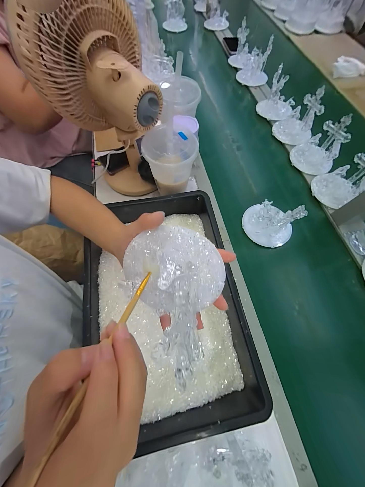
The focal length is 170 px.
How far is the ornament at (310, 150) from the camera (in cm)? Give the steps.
Edges: (291, 164), (351, 115)
Real span ≈ 23.2 cm
Apparent span = sqrt((351 - 291)^2 + (164 - 115)^2) = 77 px
Distance = focal length * real span / apparent span = 170 * 23.2 / 77 = 51.2 cm
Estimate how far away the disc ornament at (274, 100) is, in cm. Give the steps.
Edges: (283, 63), (256, 110)
Real span ≈ 18.9 cm
Apparent span = sqrt((283 - 256)^2 + (110 - 63)^2) = 54 px
Distance = focal length * real span / apparent span = 170 * 18.9 / 54 = 59.5 cm
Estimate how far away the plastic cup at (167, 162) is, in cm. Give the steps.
Edges: (164, 124), (164, 195)
Real span ≈ 16.3 cm
Apparent span = 195 - 124 = 71 px
Distance = focal length * real span / apparent span = 170 * 16.3 / 71 = 39.0 cm
